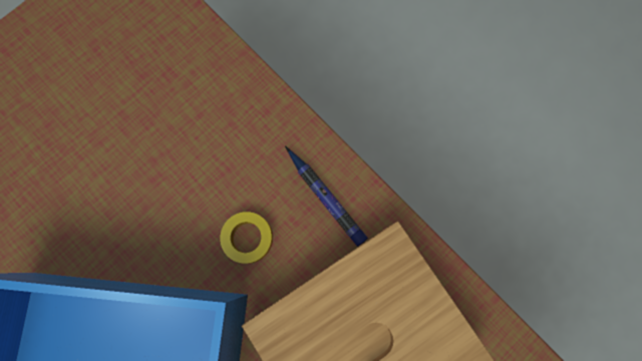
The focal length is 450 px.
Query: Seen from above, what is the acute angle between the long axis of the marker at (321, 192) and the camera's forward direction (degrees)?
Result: 40
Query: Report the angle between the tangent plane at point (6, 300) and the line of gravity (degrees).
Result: 0
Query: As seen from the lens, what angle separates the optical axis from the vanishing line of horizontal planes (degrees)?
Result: 79
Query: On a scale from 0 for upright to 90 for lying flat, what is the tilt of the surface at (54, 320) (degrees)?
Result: 90
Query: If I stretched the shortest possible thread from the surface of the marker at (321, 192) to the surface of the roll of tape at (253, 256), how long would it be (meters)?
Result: 0.06
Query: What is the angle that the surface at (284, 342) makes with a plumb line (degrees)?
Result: 90
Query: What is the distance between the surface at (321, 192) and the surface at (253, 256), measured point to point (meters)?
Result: 0.10
